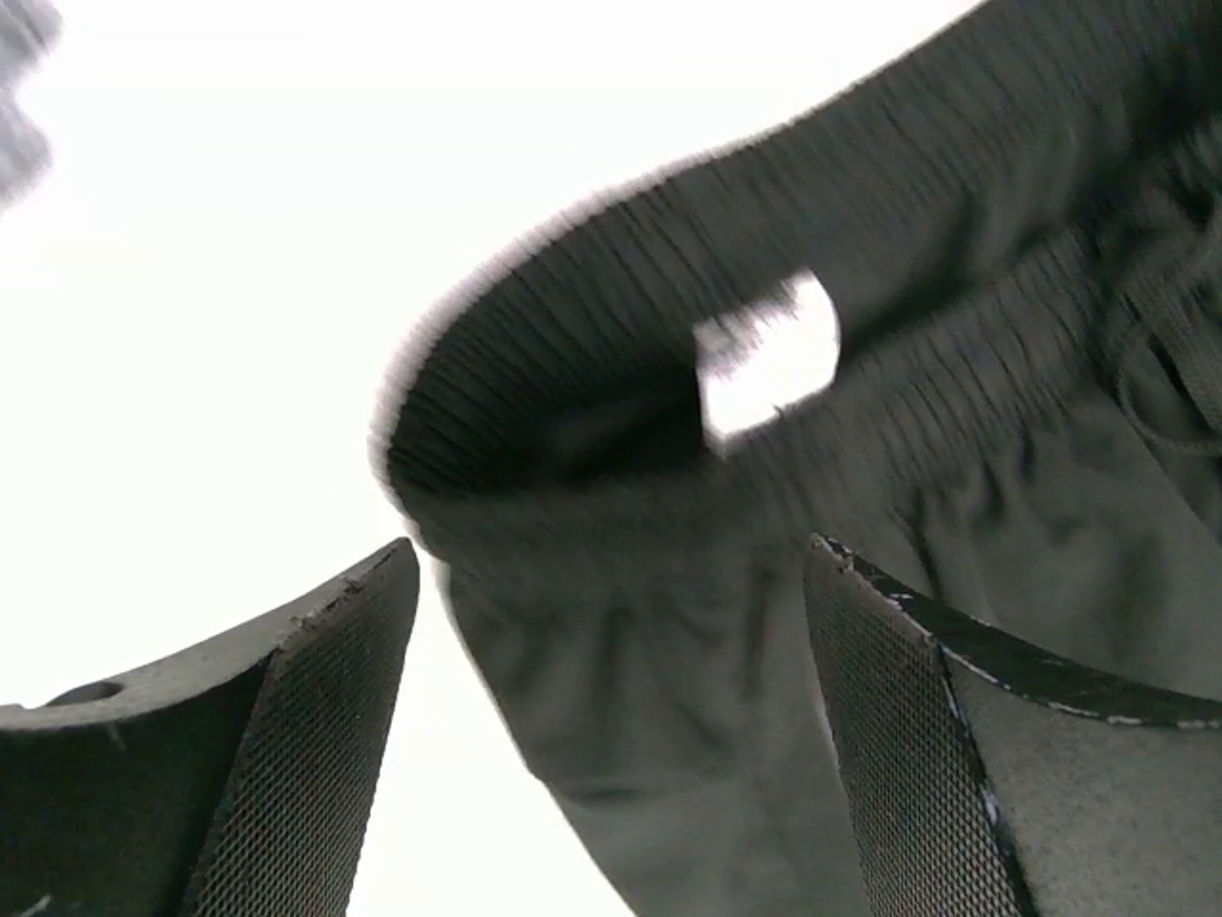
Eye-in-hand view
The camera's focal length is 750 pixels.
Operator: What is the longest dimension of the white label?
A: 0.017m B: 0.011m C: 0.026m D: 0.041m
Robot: D: 0.041m
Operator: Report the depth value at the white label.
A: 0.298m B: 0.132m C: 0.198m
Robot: C: 0.198m
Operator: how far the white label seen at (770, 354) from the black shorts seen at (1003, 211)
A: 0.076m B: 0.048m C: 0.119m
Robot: A: 0.076m
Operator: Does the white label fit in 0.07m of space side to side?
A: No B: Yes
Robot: B: Yes
